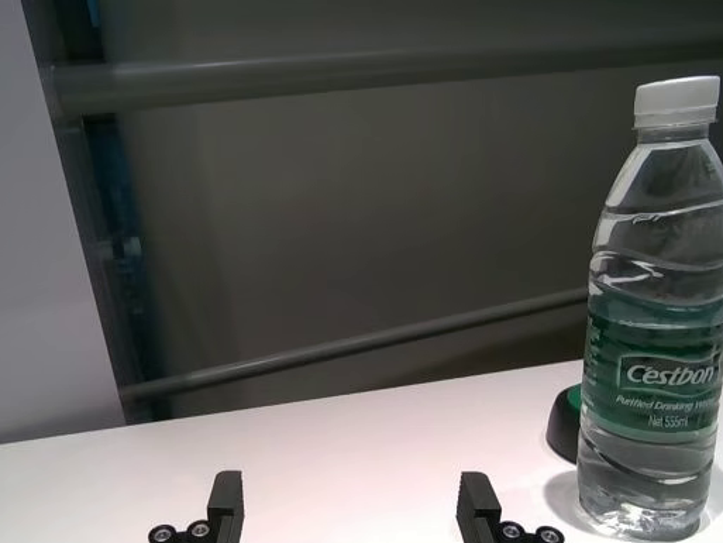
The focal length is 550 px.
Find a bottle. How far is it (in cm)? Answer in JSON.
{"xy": [658, 318], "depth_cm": 25.5}
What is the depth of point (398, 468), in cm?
38.1
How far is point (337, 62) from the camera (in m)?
0.618
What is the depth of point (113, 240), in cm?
81.6
